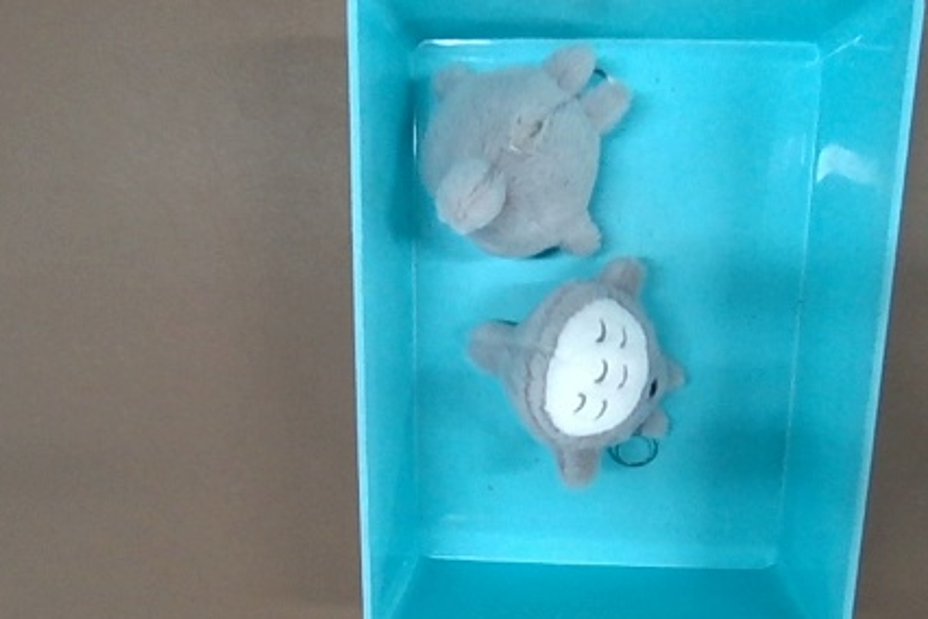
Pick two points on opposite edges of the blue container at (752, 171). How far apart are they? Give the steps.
True span ≈ 24.4 cm
Edges: (356, 319), (886, 321)
Span in pixels = √((886 - 356)² + (321 - 319)²) = 530 px
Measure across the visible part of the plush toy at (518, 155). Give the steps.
True span ≈ 9.2 cm
Edges: (499, 253), (536, 69)
Span in pixels = √((536 - 499)² + (253 - 69)²) = 188 px
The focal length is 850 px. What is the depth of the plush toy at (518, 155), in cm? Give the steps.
Depth = focal length · true span / span in pixels = 850 · 9.2 / 188 = 41.6 cm
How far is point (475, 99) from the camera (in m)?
0.417
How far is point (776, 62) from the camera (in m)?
0.446
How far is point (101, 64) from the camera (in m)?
0.458
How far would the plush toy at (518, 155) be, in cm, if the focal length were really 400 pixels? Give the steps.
Depth = focal length · true span / span in pixels = 400 · 9.2 / 188 = 19.6 cm
